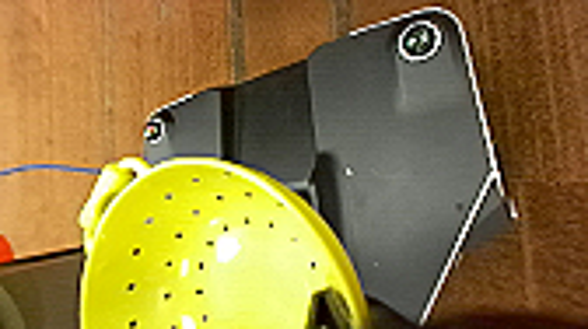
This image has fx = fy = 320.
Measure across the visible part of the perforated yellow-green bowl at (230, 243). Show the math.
Actual span: about 10.9 cm
Opposite edges: (89, 243), (337, 243)
Span in the image = 337 - 89 = 248 px
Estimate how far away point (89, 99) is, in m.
1.263
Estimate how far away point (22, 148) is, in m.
1.500
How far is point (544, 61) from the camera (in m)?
0.592
